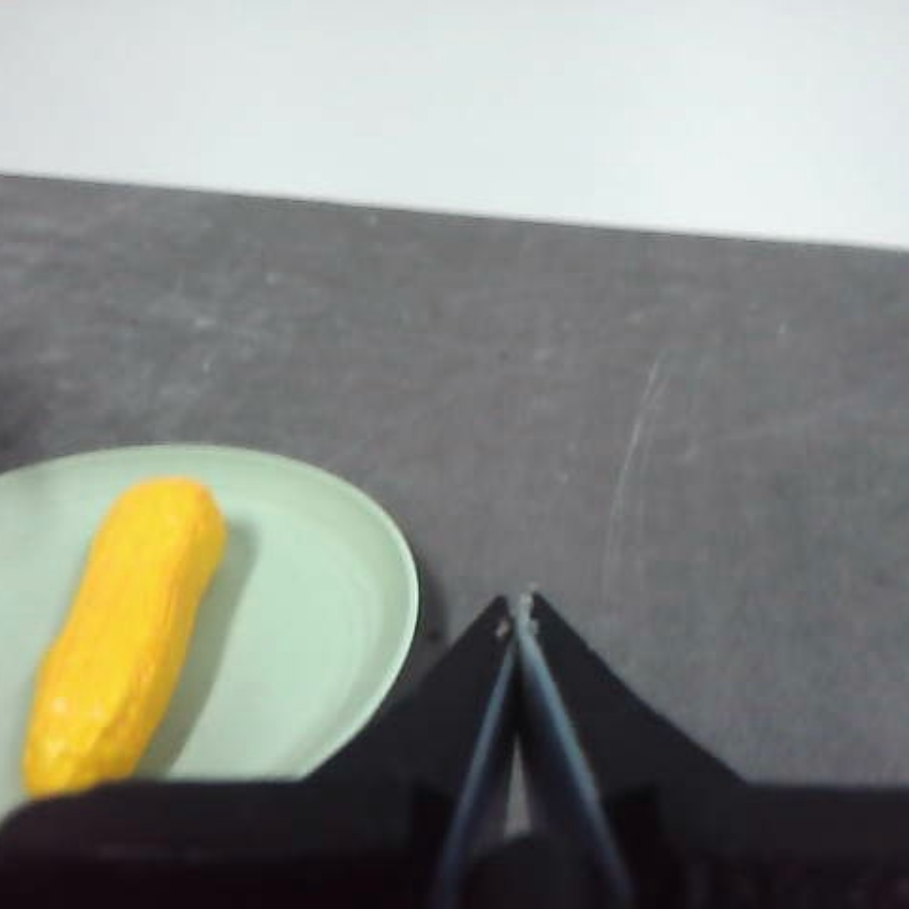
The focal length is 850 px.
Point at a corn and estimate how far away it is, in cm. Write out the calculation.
Position in the image: (127, 635)
Endpoints: (65, 619), (180, 667)
Size in the image = sqrt((180 - 65)^2 + (667 - 619)^2) = 125 px
Physical size ≈ 3.7 cm
Distance from the camera = focal length * physical size / size in the image = 850 * 3.7 / 125 = 25.2 cm
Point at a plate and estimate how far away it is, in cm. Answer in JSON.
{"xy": [343, 627], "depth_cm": 31.1}
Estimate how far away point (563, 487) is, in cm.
40.5
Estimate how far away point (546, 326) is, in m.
0.562
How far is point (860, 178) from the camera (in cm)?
71.9
